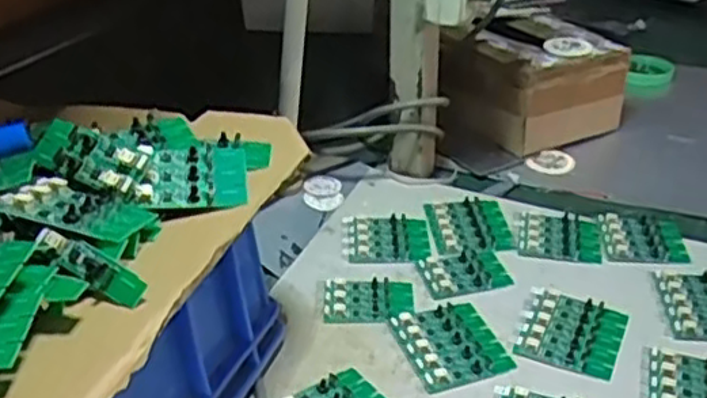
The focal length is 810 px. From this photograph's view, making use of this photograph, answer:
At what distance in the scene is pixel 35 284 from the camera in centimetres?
34.3

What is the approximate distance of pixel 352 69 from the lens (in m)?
1.06

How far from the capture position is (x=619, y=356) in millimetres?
522

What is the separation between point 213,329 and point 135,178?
10.6 centimetres

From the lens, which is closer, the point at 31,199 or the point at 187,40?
the point at 31,199

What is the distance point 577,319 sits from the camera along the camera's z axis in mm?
549

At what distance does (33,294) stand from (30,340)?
0.02 meters

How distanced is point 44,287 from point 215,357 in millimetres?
147

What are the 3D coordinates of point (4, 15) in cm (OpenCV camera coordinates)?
(-45.2, -23.7, 106.8)

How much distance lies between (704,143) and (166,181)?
594 millimetres

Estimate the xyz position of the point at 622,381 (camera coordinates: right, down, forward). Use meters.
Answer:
(0.167, 0.113, 0.503)

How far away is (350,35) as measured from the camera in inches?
41.06

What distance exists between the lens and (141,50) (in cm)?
131.2

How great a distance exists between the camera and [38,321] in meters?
0.34

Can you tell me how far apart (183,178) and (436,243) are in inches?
9.91

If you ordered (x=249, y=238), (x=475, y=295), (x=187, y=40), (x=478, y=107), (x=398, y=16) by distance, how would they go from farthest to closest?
(x=187, y=40) > (x=478, y=107) > (x=398, y=16) > (x=475, y=295) > (x=249, y=238)

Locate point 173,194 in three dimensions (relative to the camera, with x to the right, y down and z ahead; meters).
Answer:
(-0.092, -0.002, 0.417)

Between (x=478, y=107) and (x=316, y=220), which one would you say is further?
(x=478, y=107)

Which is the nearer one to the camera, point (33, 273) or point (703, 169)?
point (33, 273)

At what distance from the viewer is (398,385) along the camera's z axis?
1.660 ft

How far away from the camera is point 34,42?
1115 millimetres

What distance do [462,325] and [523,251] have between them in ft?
0.33

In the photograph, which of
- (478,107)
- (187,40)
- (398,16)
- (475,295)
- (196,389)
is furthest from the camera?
(187,40)
